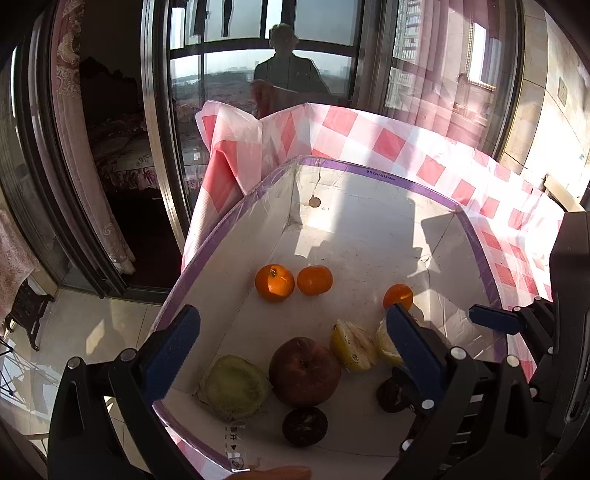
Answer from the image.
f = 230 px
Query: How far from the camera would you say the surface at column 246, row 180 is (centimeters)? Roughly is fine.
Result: 21
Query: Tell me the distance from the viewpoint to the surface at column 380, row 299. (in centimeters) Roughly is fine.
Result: 28
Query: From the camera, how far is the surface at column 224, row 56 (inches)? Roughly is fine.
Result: 16
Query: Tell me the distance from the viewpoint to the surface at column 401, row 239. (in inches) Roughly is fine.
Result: 13
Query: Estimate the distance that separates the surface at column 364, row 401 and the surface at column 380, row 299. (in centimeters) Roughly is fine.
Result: 13
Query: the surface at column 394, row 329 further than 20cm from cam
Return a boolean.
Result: false
